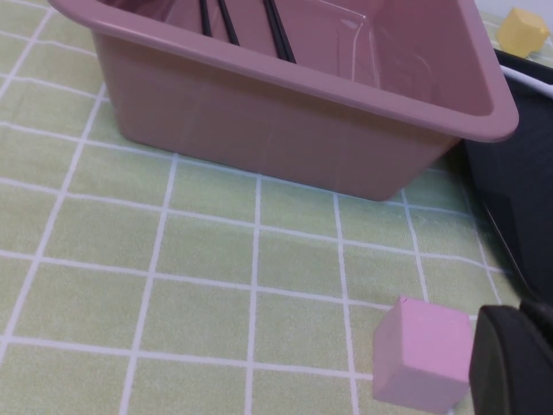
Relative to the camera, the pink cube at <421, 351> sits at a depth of 21 centimetres.
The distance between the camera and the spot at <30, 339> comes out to 21 centimetres.
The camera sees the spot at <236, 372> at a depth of 22 centimetres.
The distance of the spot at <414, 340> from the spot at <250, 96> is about 13 centimetres.
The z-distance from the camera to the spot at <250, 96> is 25 centimetres.
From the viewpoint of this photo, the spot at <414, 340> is 22 centimetres away.
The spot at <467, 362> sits 21 centimetres from the camera.
